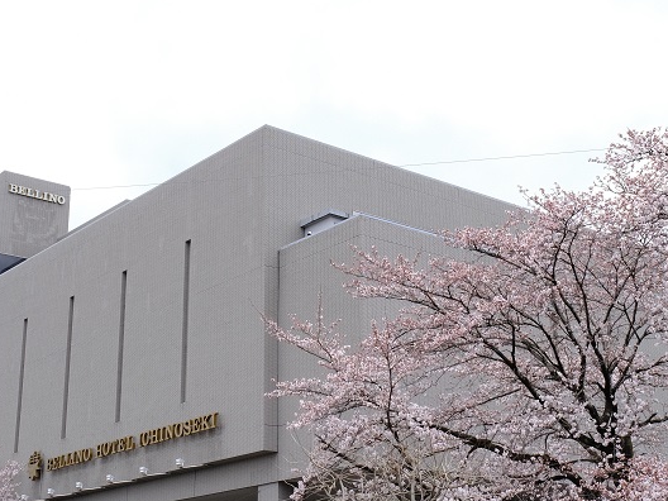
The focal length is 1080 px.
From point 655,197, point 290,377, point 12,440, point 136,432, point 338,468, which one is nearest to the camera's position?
point 655,197

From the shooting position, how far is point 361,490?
17.4 m

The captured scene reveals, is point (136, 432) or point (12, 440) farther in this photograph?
point (12, 440)

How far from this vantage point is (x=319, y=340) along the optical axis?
1771cm

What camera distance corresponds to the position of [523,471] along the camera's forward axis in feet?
53.5

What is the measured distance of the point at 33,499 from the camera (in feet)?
115

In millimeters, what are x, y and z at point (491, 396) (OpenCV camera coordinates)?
(2517, 2334, 17184)

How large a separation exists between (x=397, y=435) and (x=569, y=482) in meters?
2.64

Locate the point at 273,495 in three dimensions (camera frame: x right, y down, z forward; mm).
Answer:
(-1405, 5775, 25702)

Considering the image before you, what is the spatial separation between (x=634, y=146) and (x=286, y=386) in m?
7.55

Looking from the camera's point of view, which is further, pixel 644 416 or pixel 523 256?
pixel 644 416

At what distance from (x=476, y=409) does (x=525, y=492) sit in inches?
69.7

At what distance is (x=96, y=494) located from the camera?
32579 millimetres

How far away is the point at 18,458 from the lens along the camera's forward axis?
120 ft

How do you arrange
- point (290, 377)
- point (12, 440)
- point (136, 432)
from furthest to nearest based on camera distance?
point (12, 440)
point (136, 432)
point (290, 377)

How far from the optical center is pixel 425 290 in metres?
16.6

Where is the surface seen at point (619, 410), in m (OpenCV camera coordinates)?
(4.32, 2.42, 16.17)

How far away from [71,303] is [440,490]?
22406 mm

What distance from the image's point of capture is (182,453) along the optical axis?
28362mm

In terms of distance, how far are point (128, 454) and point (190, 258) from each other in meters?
5.80

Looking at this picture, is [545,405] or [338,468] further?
[338,468]

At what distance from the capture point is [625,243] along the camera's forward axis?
15.8m

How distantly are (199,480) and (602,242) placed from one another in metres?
15.7
